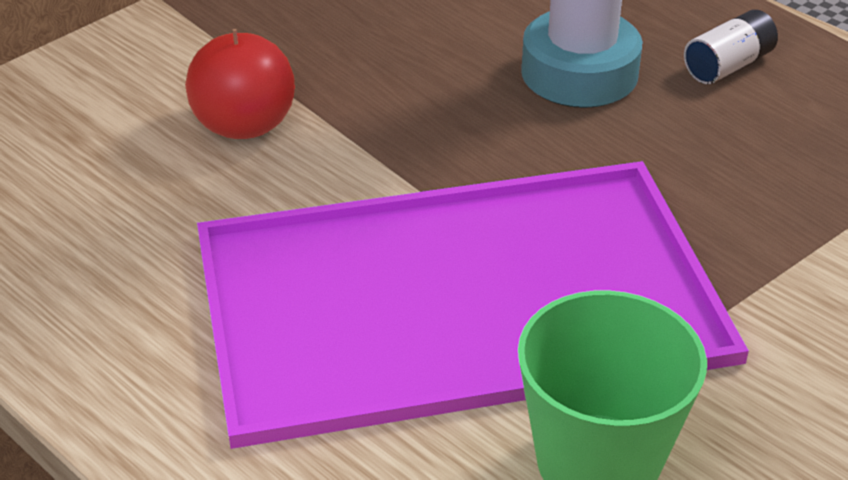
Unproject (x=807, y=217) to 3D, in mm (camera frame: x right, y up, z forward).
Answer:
(235, 14, 839)

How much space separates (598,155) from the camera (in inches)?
34.90

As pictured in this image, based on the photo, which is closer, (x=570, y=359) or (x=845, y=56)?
(x=570, y=359)

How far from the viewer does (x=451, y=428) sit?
71.0 centimetres

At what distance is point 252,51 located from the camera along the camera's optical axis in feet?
2.83

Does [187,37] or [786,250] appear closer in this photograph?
[786,250]

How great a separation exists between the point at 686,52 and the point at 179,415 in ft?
1.46

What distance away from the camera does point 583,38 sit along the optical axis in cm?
90.6

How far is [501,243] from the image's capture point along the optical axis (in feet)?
2.68

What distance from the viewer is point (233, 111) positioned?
0.86 meters

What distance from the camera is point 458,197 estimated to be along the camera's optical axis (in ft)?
2.77

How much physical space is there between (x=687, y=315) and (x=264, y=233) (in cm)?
25.4

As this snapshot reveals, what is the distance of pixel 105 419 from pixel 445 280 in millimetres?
207

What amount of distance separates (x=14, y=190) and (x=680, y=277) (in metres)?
0.41

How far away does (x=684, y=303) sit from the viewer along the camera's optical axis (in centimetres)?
77.7

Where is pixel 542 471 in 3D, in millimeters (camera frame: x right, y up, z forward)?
(59, -115, 679)

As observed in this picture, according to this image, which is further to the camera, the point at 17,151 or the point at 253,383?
the point at 17,151

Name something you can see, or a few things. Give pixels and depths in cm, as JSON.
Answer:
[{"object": "battery", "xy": [730, 46], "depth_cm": 93.2}]
